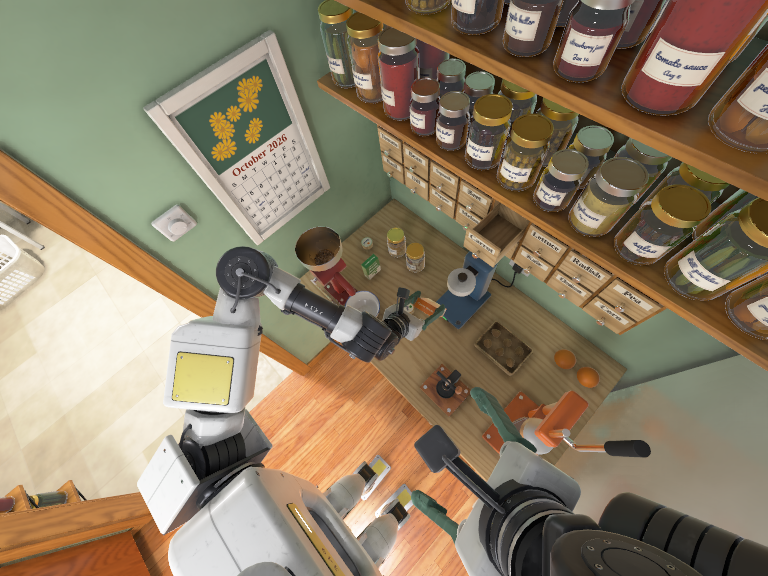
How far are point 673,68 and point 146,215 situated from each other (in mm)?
1044

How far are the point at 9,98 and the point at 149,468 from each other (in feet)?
2.271

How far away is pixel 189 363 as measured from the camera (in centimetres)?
63.6

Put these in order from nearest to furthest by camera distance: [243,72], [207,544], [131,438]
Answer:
1. [207,544]
2. [243,72]
3. [131,438]

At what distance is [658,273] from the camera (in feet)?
1.892

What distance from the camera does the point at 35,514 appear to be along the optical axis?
141.2cm

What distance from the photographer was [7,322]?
2.649m

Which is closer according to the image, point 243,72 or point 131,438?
point 243,72

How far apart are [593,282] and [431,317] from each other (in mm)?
391

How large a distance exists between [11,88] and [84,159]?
0.147 metres

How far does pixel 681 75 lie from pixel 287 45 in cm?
82.5

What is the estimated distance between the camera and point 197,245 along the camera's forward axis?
3.343 feet

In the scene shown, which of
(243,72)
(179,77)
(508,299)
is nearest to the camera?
(179,77)

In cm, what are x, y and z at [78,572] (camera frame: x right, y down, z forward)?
(-135.3, 126.0, 148.6)

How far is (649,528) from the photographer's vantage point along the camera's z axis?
0.667 feet

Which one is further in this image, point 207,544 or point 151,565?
point 151,565

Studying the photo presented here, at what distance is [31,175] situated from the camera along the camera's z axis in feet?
2.094

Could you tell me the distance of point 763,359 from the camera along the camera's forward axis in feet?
1.653

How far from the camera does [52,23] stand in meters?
0.553

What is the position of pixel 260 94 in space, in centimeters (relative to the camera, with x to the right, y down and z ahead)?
(-31.4, -49.2, 85.4)

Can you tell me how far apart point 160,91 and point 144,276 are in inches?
19.18

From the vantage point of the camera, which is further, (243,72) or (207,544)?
(243,72)

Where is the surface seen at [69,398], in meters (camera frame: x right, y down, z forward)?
(-2.175, 0.764, 2.321)
